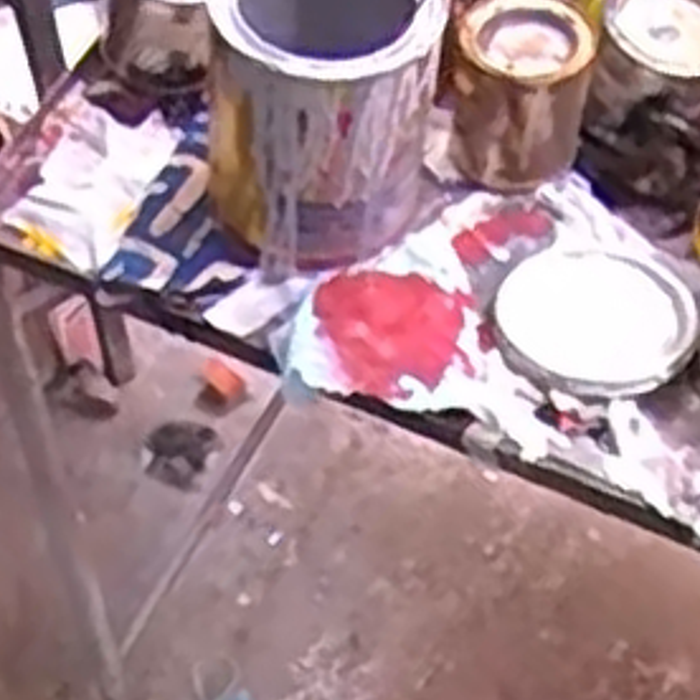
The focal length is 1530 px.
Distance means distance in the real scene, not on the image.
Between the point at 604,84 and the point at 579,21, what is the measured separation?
3.7 centimetres

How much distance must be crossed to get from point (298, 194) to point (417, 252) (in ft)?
0.289

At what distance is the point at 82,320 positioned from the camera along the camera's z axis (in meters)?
1.521

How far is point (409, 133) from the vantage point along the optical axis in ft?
2.309

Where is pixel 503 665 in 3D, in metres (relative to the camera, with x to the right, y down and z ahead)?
(0.138, 0.283, 1.364)

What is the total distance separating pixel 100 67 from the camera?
849 millimetres

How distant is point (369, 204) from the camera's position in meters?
0.733

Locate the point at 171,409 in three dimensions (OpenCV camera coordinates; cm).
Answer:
(-17.8, 5.9, 151.7)

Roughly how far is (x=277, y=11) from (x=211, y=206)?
0.333ft

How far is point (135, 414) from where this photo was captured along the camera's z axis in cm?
151.7

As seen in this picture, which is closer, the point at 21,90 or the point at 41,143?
the point at 41,143

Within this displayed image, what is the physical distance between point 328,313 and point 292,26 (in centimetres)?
14.3

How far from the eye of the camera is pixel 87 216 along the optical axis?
784 mm

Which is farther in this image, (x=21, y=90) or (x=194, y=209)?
(x=21, y=90)

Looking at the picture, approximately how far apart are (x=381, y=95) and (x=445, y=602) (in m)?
0.809

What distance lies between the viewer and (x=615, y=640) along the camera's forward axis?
1366mm

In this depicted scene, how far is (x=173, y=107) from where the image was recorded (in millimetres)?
843

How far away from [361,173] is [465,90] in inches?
3.88

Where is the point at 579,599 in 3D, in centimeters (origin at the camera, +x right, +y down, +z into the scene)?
(21.0, 22.8, 139.4)

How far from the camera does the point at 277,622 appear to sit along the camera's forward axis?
138.3 centimetres
